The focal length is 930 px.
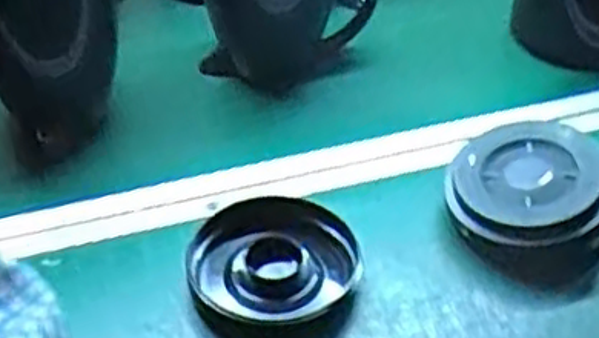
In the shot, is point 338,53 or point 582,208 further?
point 338,53

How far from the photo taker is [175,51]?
91.5cm

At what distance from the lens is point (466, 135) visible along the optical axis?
2.560ft

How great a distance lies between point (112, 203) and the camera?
731 millimetres

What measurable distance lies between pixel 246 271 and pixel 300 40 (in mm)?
277

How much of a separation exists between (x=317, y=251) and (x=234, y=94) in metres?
0.248

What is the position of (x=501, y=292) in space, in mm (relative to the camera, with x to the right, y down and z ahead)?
(147, 90, 684)

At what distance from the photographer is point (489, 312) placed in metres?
0.661

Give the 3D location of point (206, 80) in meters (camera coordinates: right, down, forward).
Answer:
(-0.087, -0.083, 0.875)

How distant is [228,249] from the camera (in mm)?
686

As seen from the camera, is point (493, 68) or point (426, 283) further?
point (493, 68)

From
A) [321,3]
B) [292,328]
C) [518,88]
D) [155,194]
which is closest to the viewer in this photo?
[292,328]

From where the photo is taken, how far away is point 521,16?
925 mm

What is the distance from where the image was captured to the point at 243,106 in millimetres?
882

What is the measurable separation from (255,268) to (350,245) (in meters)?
0.072

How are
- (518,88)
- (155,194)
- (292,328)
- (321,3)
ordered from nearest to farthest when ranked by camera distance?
(292,328) → (155,194) → (321,3) → (518,88)

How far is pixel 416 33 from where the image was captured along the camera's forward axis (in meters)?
0.948

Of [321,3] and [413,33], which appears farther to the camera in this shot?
[413,33]

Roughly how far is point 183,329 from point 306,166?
193mm

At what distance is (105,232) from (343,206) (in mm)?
187

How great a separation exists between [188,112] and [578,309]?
1.279 ft

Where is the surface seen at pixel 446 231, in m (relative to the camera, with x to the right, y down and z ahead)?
(0.112, 0.048, 0.720)

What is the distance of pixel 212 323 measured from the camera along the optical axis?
2.120 feet
